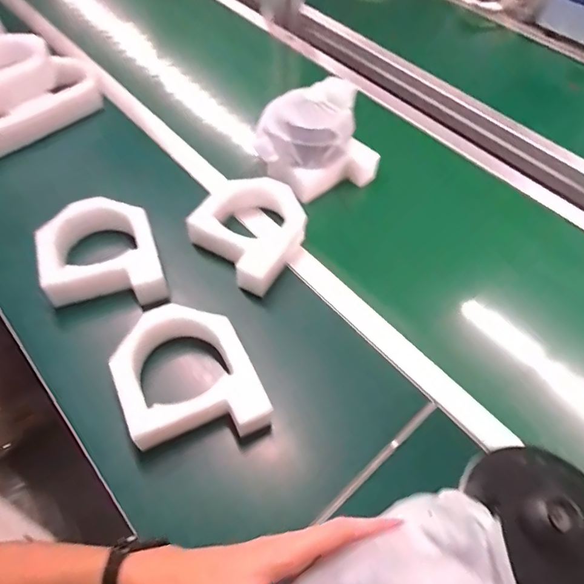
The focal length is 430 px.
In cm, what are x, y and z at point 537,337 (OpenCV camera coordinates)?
(76.5, 14.1, 134.6)

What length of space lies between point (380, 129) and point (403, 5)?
74.1cm

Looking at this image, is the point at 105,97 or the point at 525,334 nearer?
the point at 105,97

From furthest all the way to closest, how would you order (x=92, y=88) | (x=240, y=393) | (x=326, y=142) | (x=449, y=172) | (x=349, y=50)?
(x=349, y=50) → (x=449, y=172) → (x=92, y=88) → (x=326, y=142) → (x=240, y=393)

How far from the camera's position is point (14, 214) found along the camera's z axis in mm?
796

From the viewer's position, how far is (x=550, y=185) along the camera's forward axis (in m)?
1.005

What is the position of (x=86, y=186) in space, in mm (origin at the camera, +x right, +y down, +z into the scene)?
(-365, -186, 765)

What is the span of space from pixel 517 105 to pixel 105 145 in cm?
125.6

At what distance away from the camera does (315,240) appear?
0.901 metres

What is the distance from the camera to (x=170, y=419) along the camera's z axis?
1.498 feet

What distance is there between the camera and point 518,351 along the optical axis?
1.357 metres

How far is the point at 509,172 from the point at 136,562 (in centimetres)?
110.4

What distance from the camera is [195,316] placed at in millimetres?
506

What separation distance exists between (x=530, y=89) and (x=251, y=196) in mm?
1153

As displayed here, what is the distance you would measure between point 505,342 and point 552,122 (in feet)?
2.315

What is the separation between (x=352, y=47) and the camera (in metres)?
1.089

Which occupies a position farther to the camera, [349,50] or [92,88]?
[349,50]

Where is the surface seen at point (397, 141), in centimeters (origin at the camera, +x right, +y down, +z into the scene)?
(19.6, -28.1, 80.6)

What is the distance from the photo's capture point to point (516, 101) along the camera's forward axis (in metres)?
1.363

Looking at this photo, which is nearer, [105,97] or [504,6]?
[105,97]

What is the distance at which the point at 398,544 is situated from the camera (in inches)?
11.63

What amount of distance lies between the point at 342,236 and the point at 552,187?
520 mm

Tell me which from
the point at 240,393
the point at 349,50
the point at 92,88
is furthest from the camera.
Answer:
the point at 349,50
